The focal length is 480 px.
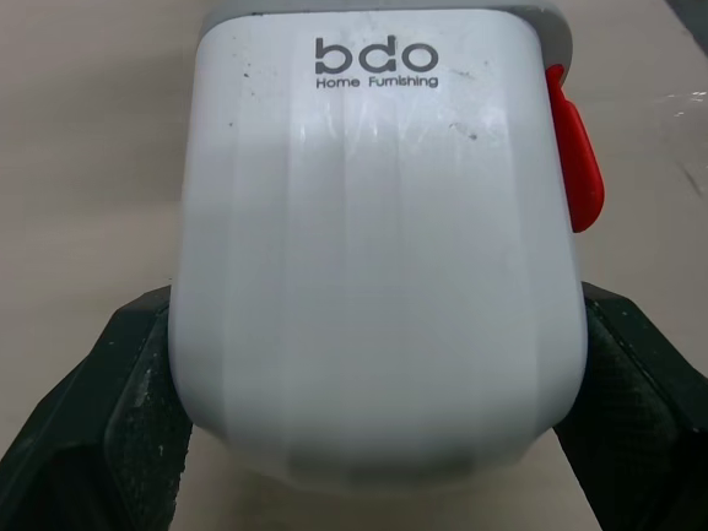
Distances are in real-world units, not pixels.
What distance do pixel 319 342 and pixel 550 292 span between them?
0.032 meters

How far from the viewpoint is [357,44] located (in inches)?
2.98

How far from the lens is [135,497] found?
61 mm

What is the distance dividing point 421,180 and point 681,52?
191mm

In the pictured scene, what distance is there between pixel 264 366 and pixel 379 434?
17mm

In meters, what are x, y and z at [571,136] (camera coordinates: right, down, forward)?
(0.040, -0.024, 0.089)

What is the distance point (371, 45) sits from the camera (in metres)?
0.076

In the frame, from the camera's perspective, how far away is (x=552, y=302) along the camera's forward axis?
0.065m

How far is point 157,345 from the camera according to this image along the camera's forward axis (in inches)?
2.79

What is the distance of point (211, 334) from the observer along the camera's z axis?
6.2cm

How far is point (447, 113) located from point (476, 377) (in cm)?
3.8

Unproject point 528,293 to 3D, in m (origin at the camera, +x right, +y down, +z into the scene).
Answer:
(0.023, 0.004, 0.065)

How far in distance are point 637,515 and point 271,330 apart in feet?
0.179

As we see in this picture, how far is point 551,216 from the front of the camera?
0.070 metres

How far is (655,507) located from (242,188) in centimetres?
6.9

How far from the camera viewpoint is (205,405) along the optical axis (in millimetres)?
62

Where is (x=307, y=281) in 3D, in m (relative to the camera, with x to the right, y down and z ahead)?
(-0.006, 0.002, 0.063)

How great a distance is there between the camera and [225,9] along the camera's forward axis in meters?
0.079
